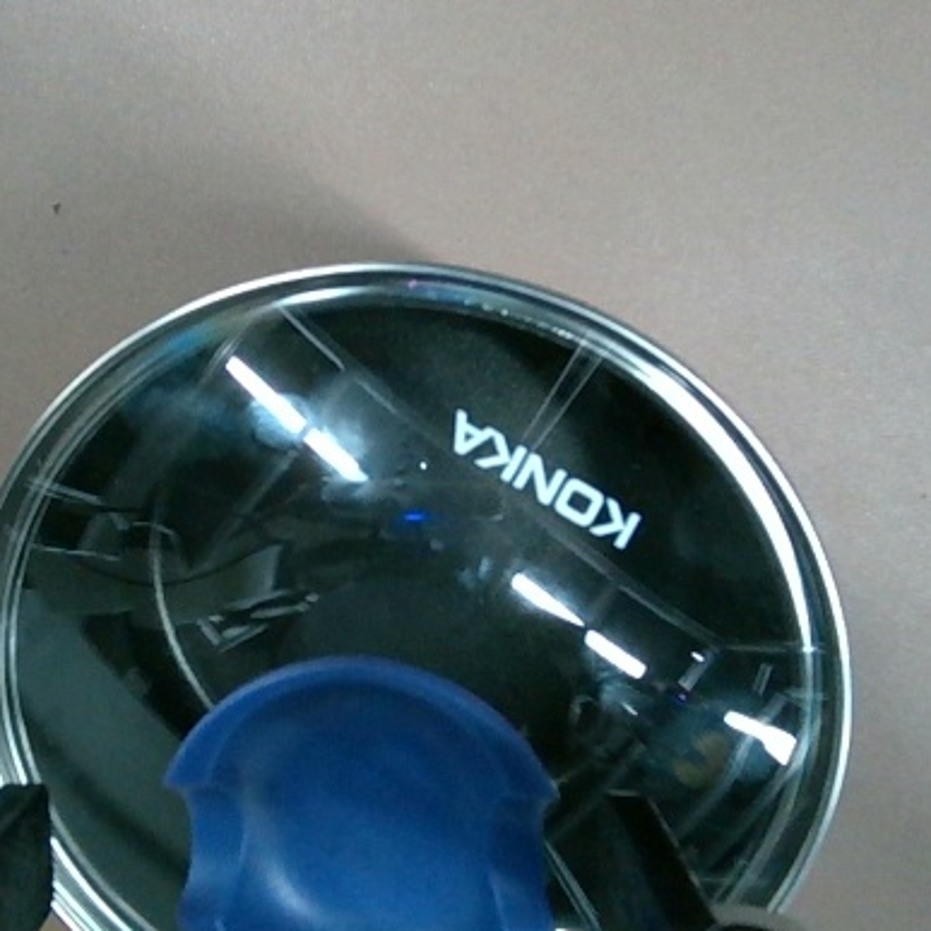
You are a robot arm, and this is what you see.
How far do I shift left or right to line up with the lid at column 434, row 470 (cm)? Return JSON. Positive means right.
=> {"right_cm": 2.1}
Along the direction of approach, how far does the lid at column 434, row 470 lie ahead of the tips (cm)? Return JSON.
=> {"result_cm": 5.0}
